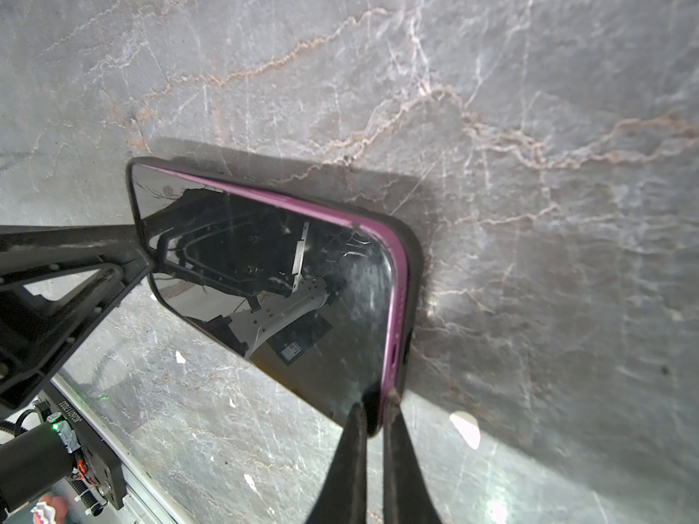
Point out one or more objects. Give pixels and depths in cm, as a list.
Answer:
- case (414, 271): 8.8 cm
- phone (283, 280): 10.7 cm

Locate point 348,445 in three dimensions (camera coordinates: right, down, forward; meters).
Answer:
(0.000, 0.043, 0.075)

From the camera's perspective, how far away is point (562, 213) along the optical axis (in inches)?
2.62

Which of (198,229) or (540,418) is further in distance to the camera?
(198,229)

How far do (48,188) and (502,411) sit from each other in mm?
337

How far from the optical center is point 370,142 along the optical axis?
3.50 inches

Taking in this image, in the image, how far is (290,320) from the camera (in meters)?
0.111

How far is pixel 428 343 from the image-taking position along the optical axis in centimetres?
9.6

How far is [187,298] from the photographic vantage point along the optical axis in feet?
0.498

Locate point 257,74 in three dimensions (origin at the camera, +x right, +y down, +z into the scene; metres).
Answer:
(-0.032, -0.062, 0.106)

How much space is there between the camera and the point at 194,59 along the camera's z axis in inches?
4.81

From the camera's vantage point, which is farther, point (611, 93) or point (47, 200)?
point (47, 200)

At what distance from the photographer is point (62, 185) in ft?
0.762

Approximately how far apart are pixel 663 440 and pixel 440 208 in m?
0.076

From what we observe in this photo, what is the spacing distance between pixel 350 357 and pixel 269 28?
0.346 feet

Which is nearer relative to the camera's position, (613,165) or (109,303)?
(613,165)

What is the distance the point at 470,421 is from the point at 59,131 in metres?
0.288

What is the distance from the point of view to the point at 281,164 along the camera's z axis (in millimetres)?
111
